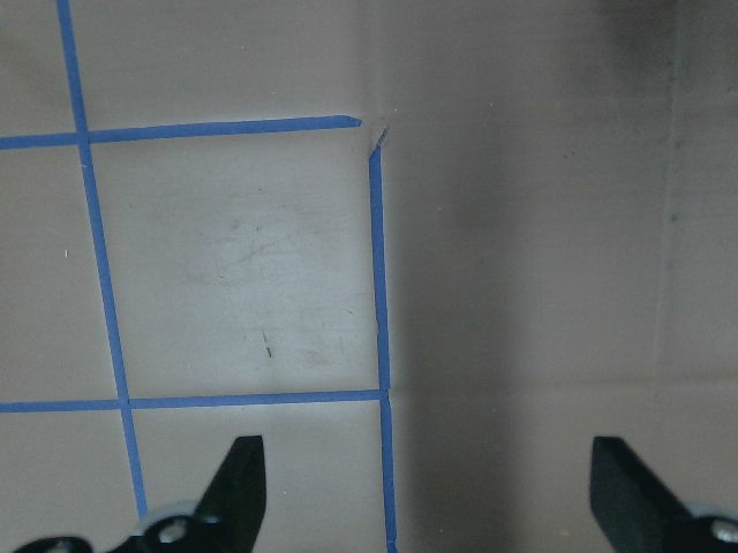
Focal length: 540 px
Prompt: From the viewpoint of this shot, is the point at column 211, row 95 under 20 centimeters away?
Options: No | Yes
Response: No

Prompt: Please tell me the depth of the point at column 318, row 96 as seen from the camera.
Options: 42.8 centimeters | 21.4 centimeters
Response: 42.8 centimeters

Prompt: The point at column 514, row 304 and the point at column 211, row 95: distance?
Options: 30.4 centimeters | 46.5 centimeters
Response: 30.4 centimeters

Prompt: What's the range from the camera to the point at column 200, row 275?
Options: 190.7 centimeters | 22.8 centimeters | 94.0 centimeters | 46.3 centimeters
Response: 46.3 centimeters

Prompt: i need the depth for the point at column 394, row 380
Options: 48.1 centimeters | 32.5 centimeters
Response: 48.1 centimeters

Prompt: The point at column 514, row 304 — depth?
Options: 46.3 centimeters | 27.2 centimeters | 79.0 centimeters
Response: 46.3 centimeters

